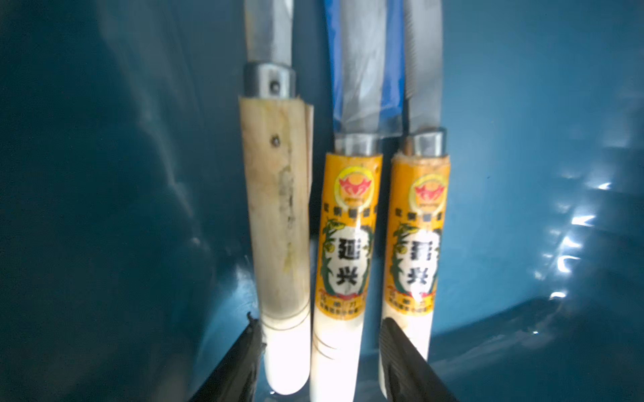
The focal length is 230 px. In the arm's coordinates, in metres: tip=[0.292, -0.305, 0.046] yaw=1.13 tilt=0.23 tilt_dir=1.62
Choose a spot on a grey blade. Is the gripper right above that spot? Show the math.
Grey blade: at (267, 14)
Spot straight below the gripper: (320, 323)
Gap right in the image ≈ -0.013 m
Gap up in the image ≈ 0.105 m
Image right, in the arm's axes = (cos(yaw), sin(yaw)) = (cos(1.13), sin(1.13)) = (0.427, 0.904)
Image up, in the arm's axes = (-sin(yaw), cos(yaw)) = (-0.904, 0.427)
Move = gap right × image right + gap up × image up = -0.013 × (0.427, 0.904) + 0.105 × (-0.904, 0.427) = (-0.100, 0.033) m
Goal = tip + move = (0.292, -0.305) + (-0.100, 0.033) = (0.192, -0.272) m
Distance to move = √((-0.100)² + 0.033²) = 0.105 m
Lined up (within 0.02 m)? 0.105 ≥ 0.02, so no
